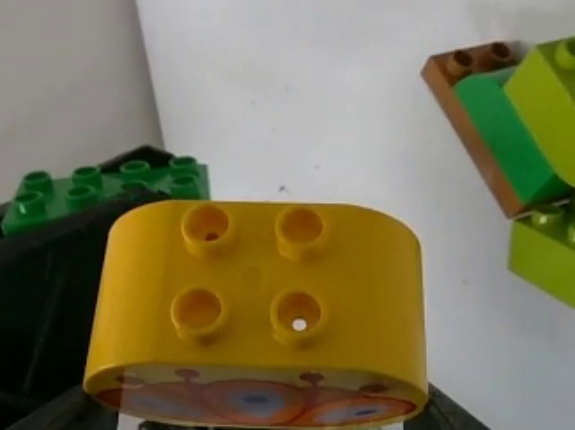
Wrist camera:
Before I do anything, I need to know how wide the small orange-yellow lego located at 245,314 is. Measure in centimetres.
6 centimeters.

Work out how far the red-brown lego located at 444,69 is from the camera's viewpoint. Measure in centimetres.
24 centimeters.

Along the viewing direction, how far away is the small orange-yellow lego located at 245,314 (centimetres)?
11 centimeters.

